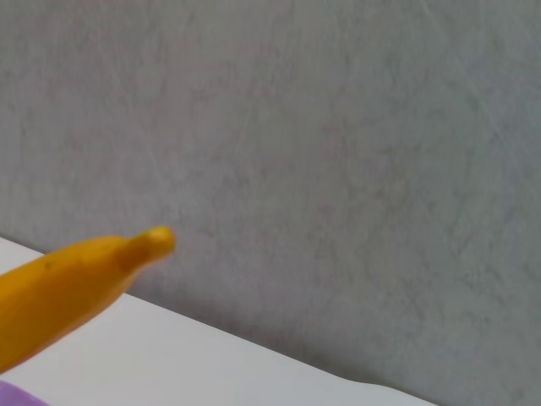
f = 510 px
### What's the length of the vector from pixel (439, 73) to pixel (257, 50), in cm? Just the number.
20.7

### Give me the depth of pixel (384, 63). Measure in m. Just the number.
0.544

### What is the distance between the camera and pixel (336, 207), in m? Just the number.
0.571

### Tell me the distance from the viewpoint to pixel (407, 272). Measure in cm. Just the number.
54.6

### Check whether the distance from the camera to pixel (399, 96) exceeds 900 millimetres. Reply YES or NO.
NO.

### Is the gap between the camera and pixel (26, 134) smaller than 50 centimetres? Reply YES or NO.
NO.

